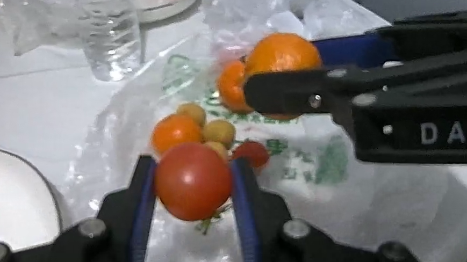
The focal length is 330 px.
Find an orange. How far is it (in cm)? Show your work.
Location: (177, 129)
Opposite edges: (151, 139), (198, 124)
Span in pixels = √((198 - 151)² + (139 - 124)²) = 49 px
Physical span ≈ 3.8 cm
Distance = focal length · physical span / span in pixels = 330 · 3.8 / 49 = 25.6 cm
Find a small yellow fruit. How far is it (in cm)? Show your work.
Location: (218, 131)
Opposite edges: (203, 127), (234, 137)
Span in pixels = √((234 - 203)² + (137 - 127)²) = 33 px
Physical span ≈ 2.6 cm
Distance = focal length · physical span / span in pixels = 330 · 2.6 / 33 = 26.0 cm
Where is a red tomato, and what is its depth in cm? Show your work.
Location: (192, 177)
Opposite edges: (164, 153), (218, 207)
Span in pixels = √((218 - 164)² + (207 - 153)²) = 76 px
Physical span ≈ 2.6 cm
Distance = focal length · physical span / span in pixels = 330 · 2.6 / 76 = 11.3 cm
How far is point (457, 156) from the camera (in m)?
0.063
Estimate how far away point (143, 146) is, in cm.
26.7
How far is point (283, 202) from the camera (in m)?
0.091
